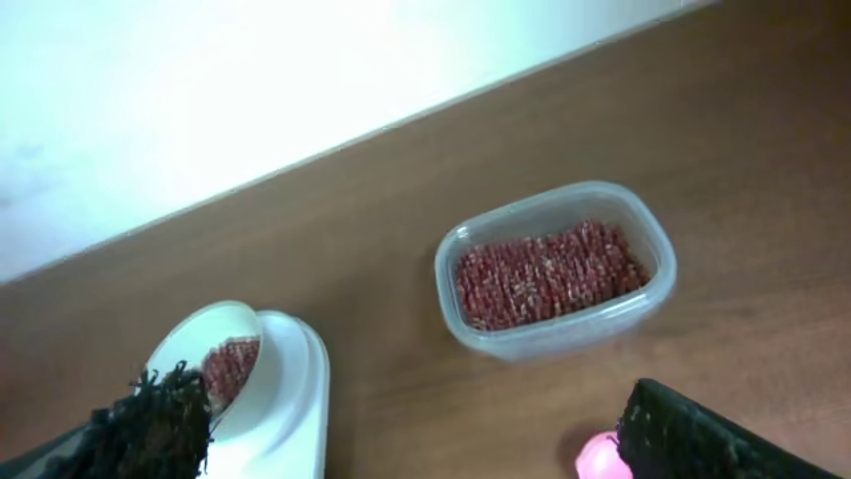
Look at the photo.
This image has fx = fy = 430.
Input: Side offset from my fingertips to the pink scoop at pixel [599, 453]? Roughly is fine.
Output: 11 cm right
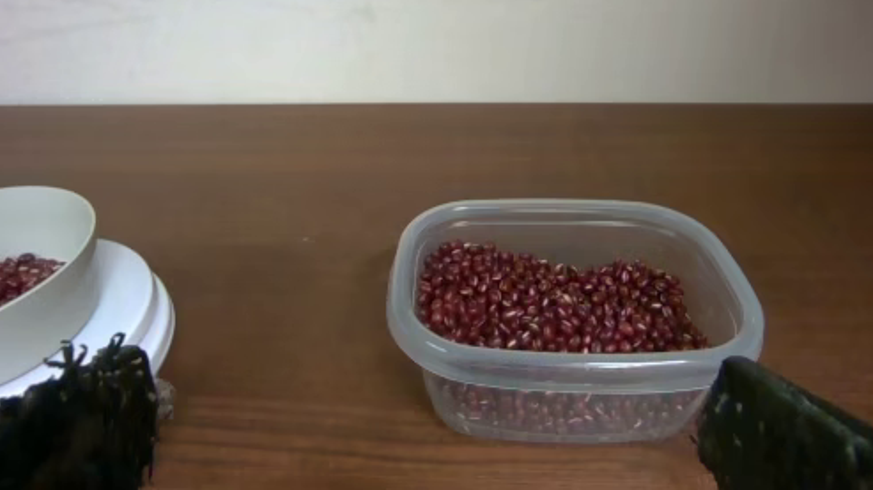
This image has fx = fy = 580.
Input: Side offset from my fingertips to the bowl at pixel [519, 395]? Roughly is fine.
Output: 3 cm right
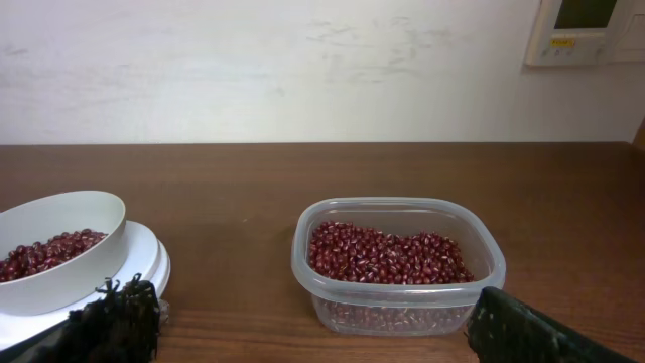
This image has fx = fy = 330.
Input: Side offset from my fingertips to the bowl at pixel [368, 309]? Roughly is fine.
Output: 4 cm right
